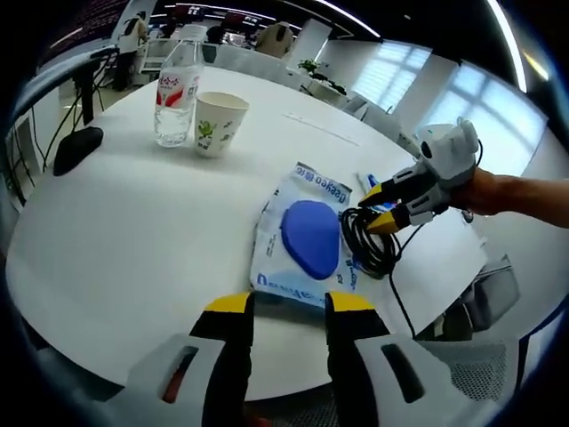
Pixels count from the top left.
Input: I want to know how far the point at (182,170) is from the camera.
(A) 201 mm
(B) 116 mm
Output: A
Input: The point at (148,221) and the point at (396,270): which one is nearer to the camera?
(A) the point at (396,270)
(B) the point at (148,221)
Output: B
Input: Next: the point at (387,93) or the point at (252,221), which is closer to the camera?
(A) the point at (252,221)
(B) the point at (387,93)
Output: A
